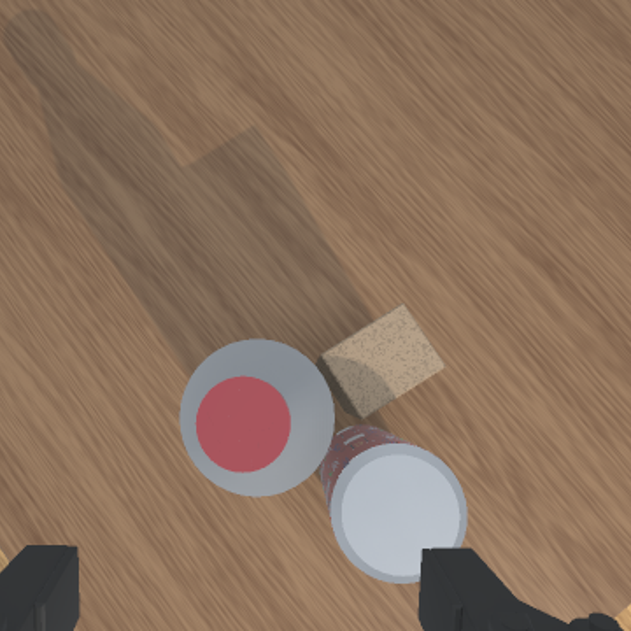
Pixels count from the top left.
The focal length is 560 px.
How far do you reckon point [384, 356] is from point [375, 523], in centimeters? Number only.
7.3

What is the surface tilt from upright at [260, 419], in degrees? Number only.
90

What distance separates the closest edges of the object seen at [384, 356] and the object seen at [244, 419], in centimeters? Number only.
0.5

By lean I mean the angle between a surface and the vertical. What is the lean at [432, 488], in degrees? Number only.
90

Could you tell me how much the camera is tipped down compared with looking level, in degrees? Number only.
82

